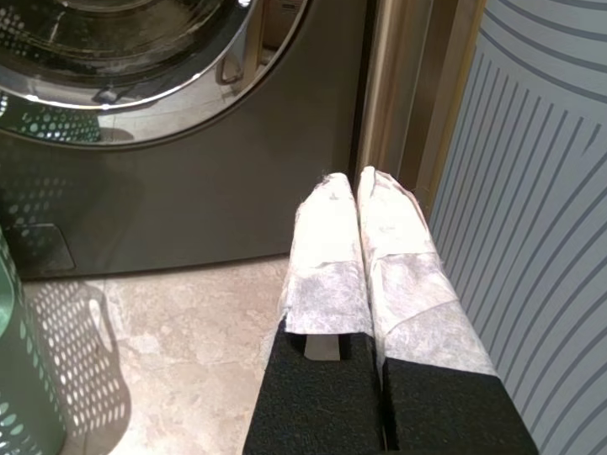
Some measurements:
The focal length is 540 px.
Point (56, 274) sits 34.9 inches from the camera.
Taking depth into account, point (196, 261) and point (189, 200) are 5.3 inches apart.
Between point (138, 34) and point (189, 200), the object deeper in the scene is point (189, 200).
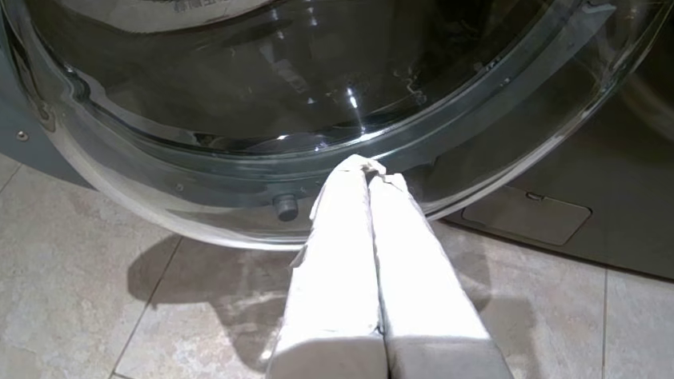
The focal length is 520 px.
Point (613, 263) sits 31.1 inches from the camera.
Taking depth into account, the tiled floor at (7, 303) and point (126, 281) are 7.0 inches apart.
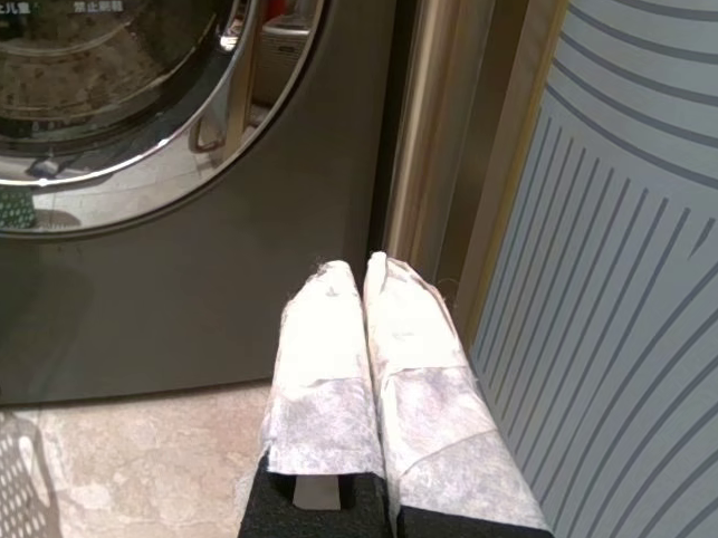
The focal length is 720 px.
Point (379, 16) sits 25.6 inches from the camera.
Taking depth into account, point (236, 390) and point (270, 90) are 16.4 inches apart.
